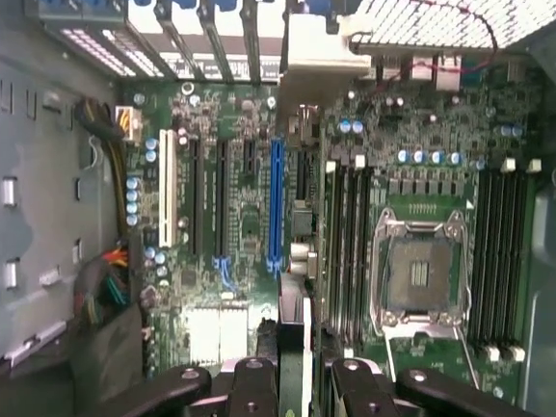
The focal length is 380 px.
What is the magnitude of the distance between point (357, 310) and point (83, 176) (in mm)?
221

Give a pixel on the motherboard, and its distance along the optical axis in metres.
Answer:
(244, 222), 0.296 metres

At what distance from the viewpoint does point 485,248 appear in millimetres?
300

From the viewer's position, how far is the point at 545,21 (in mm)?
211

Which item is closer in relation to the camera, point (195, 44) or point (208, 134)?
point (195, 44)

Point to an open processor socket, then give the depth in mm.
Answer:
(420, 270), 302 mm

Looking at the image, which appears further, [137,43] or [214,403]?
[137,43]

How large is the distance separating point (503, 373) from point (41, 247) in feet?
1.15

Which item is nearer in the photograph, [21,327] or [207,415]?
[207,415]

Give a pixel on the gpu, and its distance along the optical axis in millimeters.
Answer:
[294, 344], 125 millimeters

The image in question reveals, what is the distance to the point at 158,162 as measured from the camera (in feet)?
0.94

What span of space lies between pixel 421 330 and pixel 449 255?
0.208 ft

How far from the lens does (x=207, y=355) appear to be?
0.980ft

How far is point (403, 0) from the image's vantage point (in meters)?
0.19

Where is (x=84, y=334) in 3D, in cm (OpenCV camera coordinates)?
(-10.9, 7.1, 21.0)

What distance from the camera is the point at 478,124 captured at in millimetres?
297

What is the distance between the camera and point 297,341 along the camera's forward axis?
0.12m

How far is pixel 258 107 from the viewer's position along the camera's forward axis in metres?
0.29

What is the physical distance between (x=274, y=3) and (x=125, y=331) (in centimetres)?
21.7

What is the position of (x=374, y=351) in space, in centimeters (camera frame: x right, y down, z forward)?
(7.8, 11.6, 30.2)
